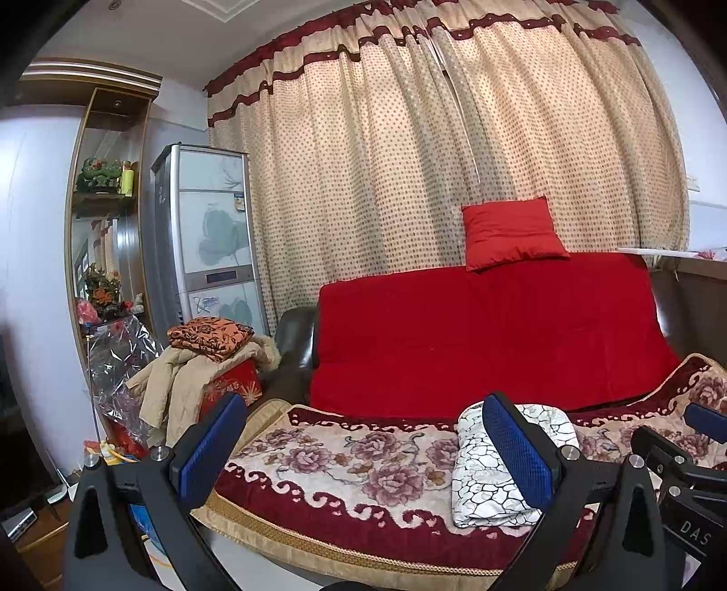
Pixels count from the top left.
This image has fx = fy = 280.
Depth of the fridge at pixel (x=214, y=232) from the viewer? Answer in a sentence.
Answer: I'd estimate 121 cm.
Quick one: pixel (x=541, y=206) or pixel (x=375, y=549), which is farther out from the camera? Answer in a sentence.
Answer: I think pixel (x=541, y=206).
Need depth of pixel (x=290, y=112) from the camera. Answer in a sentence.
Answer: Pixel (x=290, y=112) sits about 122 cm away.
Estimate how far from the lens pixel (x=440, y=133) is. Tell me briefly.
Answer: Approximately 102 cm.
